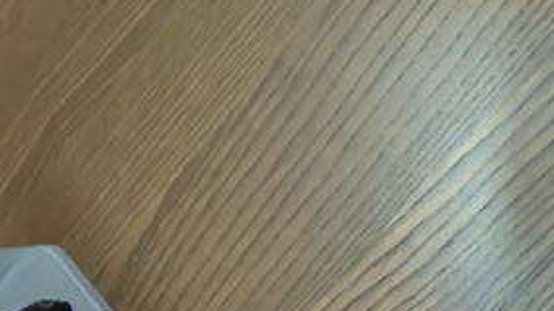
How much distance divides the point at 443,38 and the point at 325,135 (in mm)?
91

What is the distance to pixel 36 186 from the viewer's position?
479mm

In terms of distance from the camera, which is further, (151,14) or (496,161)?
(151,14)

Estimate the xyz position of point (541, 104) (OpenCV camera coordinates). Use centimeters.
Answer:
(14.3, -2.7, 32.6)

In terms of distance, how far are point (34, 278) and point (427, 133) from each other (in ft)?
0.853

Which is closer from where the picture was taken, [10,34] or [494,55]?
[494,55]

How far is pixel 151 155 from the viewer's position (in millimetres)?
436

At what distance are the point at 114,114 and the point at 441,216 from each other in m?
0.231

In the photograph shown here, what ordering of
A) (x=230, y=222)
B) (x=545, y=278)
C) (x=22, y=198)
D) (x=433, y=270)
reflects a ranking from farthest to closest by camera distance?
(x=22, y=198) > (x=230, y=222) > (x=433, y=270) > (x=545, y=278)

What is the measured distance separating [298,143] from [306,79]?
0.040 metres

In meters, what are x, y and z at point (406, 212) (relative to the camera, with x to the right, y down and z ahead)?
(0.075, 0.032, 0.362)

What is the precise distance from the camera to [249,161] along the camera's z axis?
40.4 cm

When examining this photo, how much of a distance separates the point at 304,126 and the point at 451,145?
9.0 cm

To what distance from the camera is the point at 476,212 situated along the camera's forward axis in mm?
344

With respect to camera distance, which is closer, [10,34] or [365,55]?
[365,55]

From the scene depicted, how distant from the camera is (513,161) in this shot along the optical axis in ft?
1.095

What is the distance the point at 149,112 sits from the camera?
436 millimetres

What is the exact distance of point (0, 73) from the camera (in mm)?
490

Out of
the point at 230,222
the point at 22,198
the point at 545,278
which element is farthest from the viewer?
the point at 22,198

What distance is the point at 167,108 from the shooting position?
1.409 feet

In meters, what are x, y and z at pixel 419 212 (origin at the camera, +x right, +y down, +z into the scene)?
(0.082, 0.032, 0.358)

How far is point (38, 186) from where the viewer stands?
1.569 feet

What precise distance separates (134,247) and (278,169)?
0.119m
